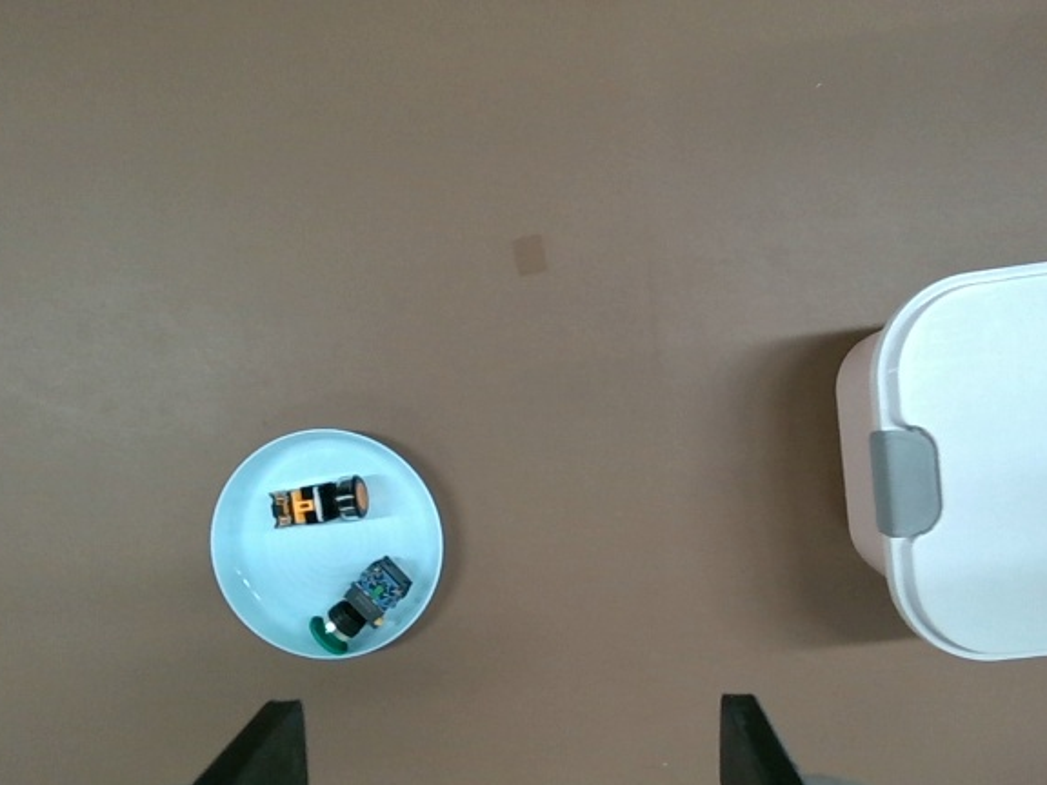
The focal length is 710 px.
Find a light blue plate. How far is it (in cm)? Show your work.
Position in the image: (248, 555)
Endpoints: (212, 567), (440, 521)
Span in the image = √((440 - 212)² + (567 - 521)²) = 233 px
Actual span ≈ 18.9 cm
Distance = focal length · actual span / span in the image = 710 · 18.9 / 233 = 57.6 cm
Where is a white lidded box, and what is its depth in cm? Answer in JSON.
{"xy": [1011, 489], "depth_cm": 41.6}
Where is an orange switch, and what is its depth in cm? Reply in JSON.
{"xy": [322, 500], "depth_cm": 53.6}
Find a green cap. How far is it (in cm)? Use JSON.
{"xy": [360, 607], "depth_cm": 54.7}
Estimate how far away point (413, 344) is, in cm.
56.7
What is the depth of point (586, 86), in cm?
55.4
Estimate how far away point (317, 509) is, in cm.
53.6
